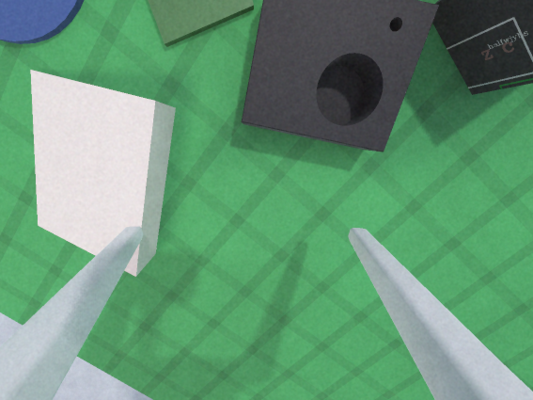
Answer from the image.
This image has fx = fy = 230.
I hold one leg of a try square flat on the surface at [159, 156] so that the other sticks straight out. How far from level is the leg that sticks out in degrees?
0

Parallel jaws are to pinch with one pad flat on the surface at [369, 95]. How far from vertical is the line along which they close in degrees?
90

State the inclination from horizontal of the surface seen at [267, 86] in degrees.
0

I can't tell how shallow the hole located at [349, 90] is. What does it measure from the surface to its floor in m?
0.020

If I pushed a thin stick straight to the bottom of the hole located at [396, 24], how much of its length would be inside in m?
0.007

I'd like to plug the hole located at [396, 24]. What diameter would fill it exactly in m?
0.005

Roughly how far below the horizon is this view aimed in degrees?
75

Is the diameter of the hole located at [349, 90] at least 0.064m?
Nope.

